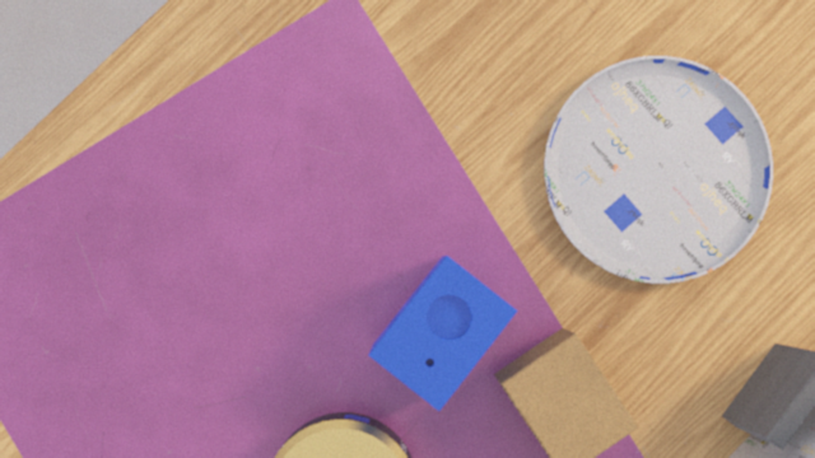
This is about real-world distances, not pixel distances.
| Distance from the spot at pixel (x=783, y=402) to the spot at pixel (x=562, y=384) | 113 mm |
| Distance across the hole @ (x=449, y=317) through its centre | 23 mm |
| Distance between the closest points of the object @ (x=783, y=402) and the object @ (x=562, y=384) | 59 mm |
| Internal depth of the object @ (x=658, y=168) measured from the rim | 9 mm |
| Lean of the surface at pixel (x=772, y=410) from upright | 0 deg |
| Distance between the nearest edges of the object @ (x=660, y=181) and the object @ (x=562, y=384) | 41 mm |
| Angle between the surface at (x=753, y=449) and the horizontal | 90 deg |
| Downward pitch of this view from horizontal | 88 deg |
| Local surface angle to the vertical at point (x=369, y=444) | 89 deg |
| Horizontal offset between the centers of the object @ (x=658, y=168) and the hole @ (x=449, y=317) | 148 mm |
